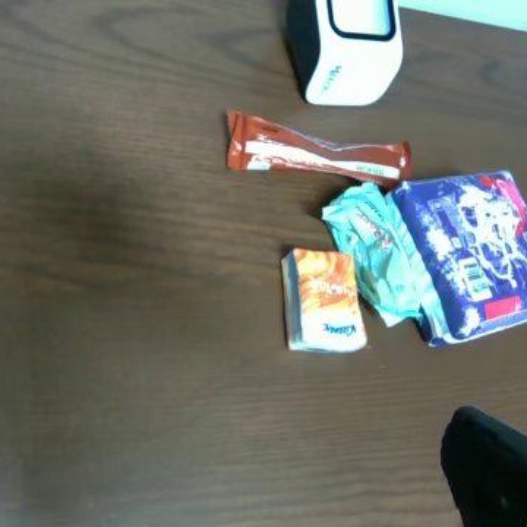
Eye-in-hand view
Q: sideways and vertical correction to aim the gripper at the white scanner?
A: right: 106 mm; up: 73 mm
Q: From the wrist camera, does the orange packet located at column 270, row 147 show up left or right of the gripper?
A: right
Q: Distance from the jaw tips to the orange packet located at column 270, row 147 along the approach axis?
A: 326 mm
